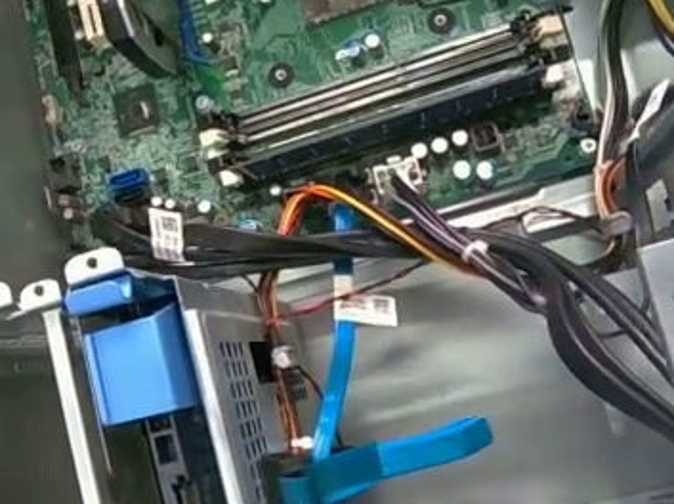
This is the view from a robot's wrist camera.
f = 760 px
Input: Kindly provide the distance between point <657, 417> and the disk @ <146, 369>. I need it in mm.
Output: I'd say 140 mm.
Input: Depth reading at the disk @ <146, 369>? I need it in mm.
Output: Around 203 mm.
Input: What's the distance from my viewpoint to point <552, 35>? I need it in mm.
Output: 323 mm, roughly.
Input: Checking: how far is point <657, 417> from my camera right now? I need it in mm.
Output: 207 mm from the camera.
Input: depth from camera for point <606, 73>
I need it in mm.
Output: Approximately 328 mm.
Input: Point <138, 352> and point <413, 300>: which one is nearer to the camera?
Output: Should be point <138, 352>.
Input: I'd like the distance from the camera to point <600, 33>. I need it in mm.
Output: Estimated at 329 mm.
